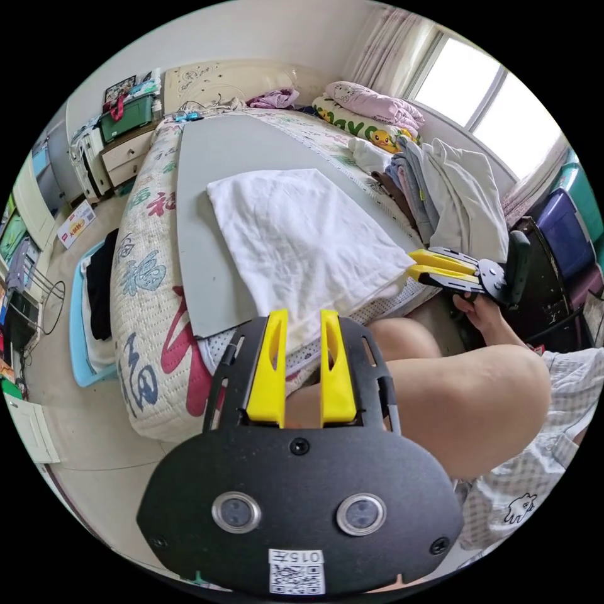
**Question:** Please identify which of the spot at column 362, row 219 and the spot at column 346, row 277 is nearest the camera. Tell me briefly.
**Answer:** The spot at column 346, row 277.

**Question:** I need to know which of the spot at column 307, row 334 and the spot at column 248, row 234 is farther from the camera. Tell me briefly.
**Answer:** My answer is the spot at column 248, row 234.

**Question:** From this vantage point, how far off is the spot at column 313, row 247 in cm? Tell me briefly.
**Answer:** Somewhere near 25.0 cm.

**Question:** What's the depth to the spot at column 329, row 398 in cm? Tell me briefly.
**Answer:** Depth: 6.6 cm.

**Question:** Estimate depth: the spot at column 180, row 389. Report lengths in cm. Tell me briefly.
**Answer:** Maybe 15.1 cm.

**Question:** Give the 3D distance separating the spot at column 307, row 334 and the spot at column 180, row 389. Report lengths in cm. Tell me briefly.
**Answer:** ~15.4 cm

